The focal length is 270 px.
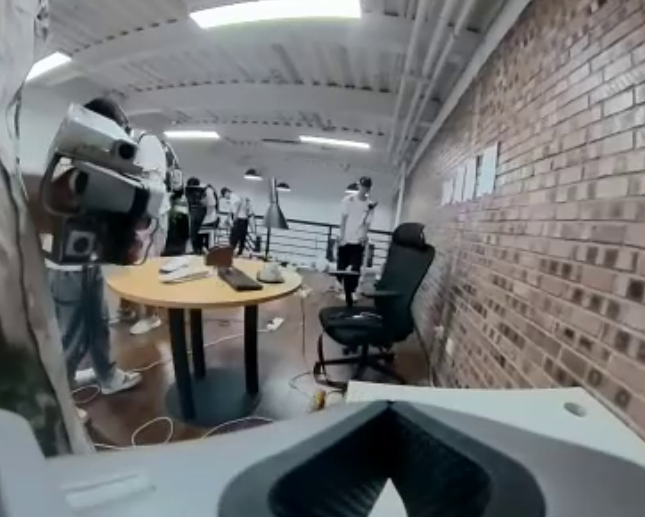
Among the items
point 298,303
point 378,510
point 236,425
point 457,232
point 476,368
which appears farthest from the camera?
point 298,303

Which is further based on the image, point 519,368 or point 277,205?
point 277,205

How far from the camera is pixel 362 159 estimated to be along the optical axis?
14.499 ft

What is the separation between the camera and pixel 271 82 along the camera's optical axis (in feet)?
11.360

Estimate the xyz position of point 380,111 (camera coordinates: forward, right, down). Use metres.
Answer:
(3.243, 0.685, -1.951)

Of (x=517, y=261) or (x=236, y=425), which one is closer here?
(x=517, y=261)

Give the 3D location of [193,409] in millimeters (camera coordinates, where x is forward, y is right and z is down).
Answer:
(1246, -688, 741)

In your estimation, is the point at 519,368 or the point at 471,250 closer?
the point at 519,368

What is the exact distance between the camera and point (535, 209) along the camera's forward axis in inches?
28.94

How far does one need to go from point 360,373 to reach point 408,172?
366.8 cm

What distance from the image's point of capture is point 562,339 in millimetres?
515

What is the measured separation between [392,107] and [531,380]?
351.7 cm

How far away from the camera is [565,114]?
1.869 feet

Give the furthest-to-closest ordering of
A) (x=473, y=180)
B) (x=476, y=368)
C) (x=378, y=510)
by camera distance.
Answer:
(x=473, y=180) → (x=476, y=368) → (x=378, y=510)

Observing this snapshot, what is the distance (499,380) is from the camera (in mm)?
802

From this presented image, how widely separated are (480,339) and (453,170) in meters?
1.377

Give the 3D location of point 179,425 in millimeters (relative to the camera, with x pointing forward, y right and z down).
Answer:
(1186, -755, 802)

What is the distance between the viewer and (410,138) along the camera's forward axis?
359.2 centimetres

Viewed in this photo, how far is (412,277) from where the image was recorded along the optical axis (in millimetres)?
1536

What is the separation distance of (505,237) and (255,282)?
1.093 m

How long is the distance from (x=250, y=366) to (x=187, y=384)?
1.163 ft

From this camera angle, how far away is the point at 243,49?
2.649 m

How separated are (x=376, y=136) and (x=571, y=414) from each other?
4644 millimetres
